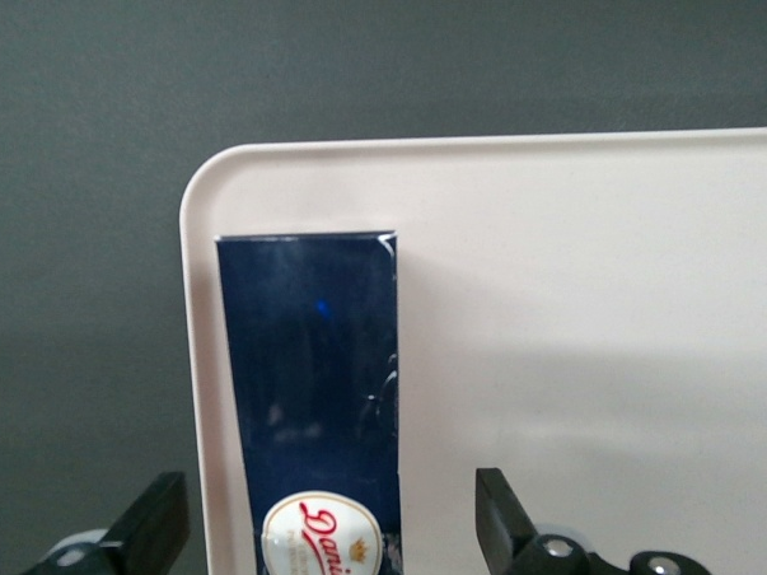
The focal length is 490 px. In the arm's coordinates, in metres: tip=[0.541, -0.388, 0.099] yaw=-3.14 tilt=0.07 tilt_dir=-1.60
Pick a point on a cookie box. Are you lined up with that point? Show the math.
Cookie box: at (316, 369)
Where the gripper would land: (326, 469)
Error right in the image: about -0.002 m
Error up in the image: about 0.037 m
Image right, in the arm's axes = (cos(yaw), sin(yaw)) = (cos(-3.14), sin(-3.14)) = (-1.000, -0.002)
Image up, in the arm's axes = (-sin(yaw), cos(yaw)) = (0.002, -1.000)
Move = error right * image right + error up * image up = -0.002 * (-1.000, -0.002) + 0.037 * (0.002, -1.000) = (0.002, -0.037) m
Goal = tip + move = (0.541, -0.388) + (0.002, -0.037) = (0.543, -0.425) m
Distance to move = sqrt(0.002^2 + (-0.037)^2) = 0.037 m
Lined up (within 0.02 m)? 0.037 >= 0.02, so no
